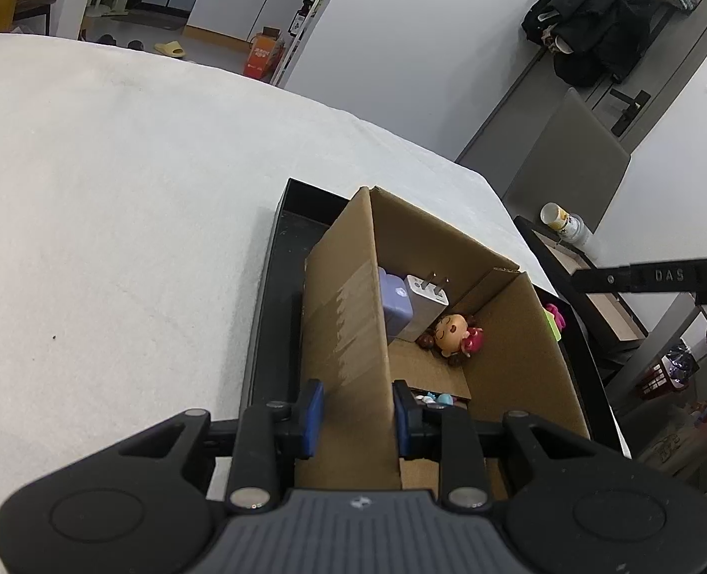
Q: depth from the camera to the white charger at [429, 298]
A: The camera is 26.9 cm from the white charger at [429, 298].
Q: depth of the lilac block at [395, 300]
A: The camera is 24.8 cm from the lilac block at [395, 300].
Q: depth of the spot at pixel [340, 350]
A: The camera is 16.9 cm from the spot at pixel [340, 350].
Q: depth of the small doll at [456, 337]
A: The camera is 28.8 cm from the small doll at [456, 337].
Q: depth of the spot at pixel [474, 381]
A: The camera is 28.8 cm from the spot at pixel [474, 381].
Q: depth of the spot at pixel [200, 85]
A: The camera is 48.5 cm from the spot at pixel [200, 85].
